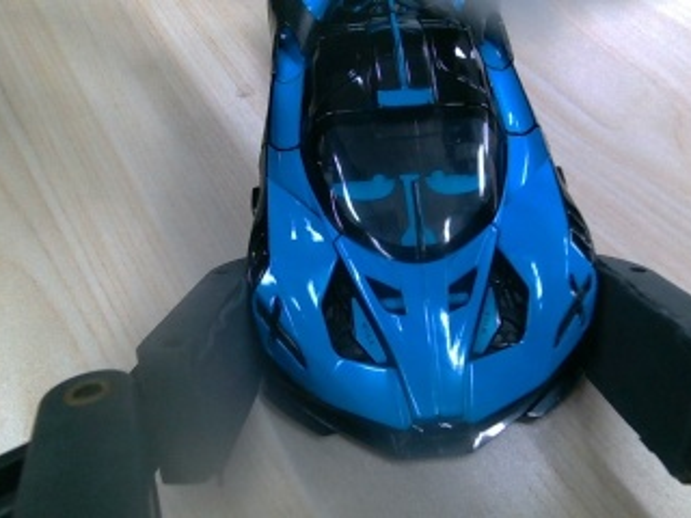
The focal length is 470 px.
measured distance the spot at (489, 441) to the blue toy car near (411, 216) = 45 mm
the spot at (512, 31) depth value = 159 mm
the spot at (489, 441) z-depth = 86 mm
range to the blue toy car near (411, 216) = 92 mm
